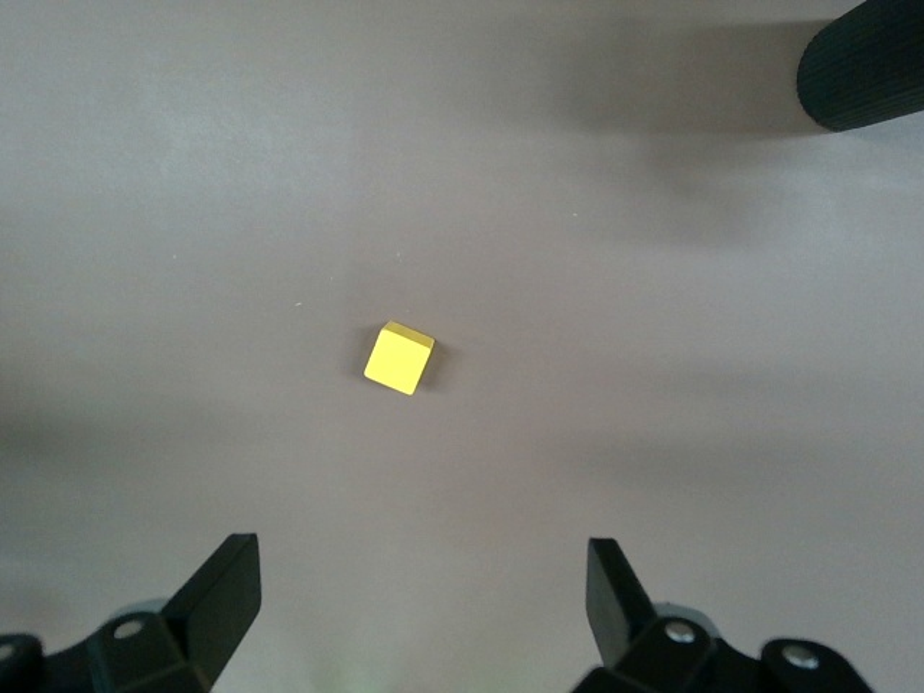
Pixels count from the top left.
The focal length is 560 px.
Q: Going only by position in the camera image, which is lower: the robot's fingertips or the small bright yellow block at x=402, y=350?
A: The robot's fingertips.
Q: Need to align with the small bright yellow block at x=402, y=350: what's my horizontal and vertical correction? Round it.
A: Left by 0.04 m, up by 0.02 m.
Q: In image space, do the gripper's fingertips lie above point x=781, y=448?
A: No.
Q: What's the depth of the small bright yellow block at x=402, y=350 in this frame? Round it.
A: 0.51 m.
